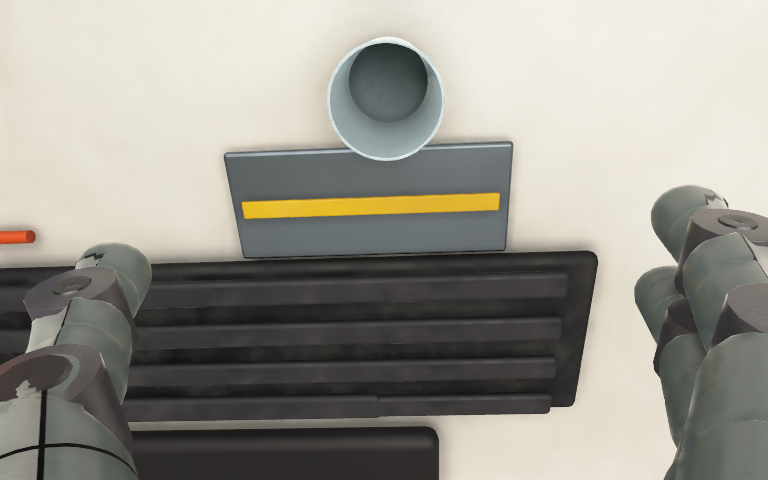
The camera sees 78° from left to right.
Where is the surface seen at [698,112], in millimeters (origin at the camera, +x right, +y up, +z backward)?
(249, 101, -377)

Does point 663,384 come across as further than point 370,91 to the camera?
No

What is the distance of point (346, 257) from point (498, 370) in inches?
7.11

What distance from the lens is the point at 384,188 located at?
0.402 m

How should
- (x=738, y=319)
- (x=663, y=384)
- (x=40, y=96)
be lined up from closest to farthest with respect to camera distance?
(x=738, y=319)
(x=663, y=384)
(x=40, y=96)

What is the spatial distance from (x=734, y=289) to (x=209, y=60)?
0.380 meters

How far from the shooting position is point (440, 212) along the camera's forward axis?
16.14 inches

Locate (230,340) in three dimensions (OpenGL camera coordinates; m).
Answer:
(-0.144, -0.094, -0.445)

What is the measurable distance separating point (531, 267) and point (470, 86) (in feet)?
0.537

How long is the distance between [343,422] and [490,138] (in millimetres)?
346

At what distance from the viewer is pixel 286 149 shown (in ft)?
1.303

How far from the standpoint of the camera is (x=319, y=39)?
1.180ft

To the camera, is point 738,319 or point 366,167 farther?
point 366,167

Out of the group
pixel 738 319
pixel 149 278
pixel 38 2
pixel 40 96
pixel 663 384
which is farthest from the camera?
pixel 40 96

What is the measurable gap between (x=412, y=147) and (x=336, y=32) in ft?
0.411

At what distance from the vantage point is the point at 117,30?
36.0 centimetres

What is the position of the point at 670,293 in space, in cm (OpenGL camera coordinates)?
(7.0, -1.3, -11.7)

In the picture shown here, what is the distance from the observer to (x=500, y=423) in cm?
52.6

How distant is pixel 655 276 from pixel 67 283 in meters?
0.143

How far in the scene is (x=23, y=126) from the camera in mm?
394

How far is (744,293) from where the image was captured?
0.235 feet

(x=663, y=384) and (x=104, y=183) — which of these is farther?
(x=104, y=183)

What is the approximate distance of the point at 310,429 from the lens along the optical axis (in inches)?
20.59
